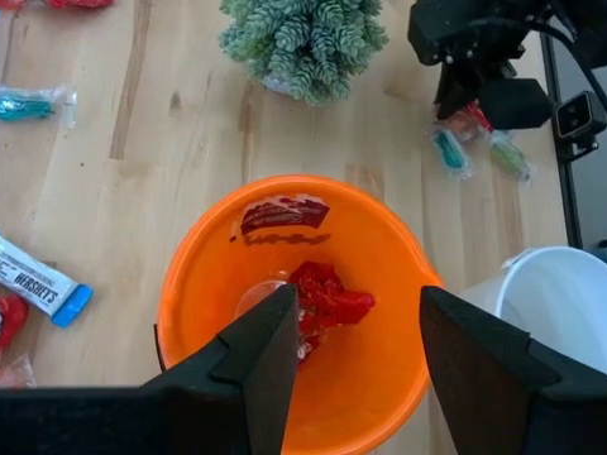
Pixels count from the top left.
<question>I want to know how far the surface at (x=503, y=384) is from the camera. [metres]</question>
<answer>0.064</answer>
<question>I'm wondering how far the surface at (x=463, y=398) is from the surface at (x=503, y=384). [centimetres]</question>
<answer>1.7</answer>
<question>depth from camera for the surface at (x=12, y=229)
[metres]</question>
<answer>0.337</answer>
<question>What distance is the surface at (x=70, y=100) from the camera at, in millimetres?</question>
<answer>376</answer>
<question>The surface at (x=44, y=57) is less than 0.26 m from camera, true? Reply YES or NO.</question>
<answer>NO</answer>
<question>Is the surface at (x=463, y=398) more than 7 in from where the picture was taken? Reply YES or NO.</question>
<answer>NO</answer>
